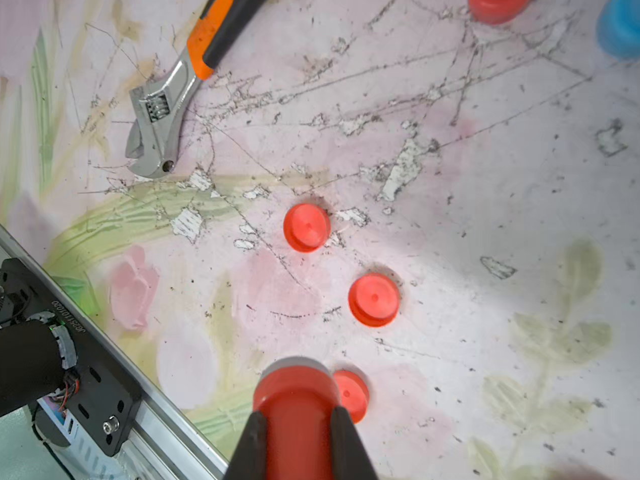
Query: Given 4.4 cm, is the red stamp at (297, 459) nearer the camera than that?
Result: No.
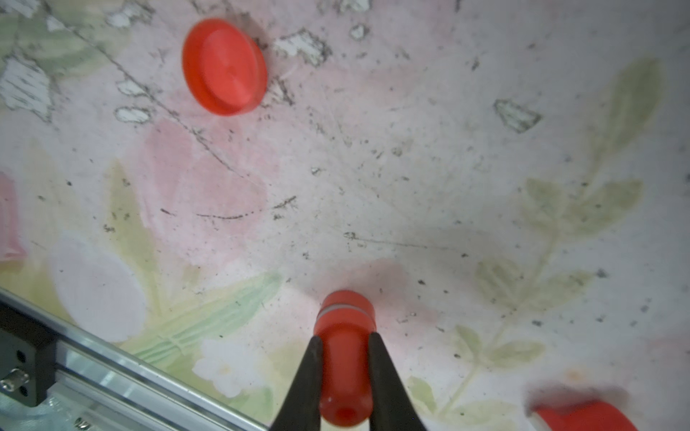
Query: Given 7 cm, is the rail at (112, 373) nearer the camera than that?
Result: No.
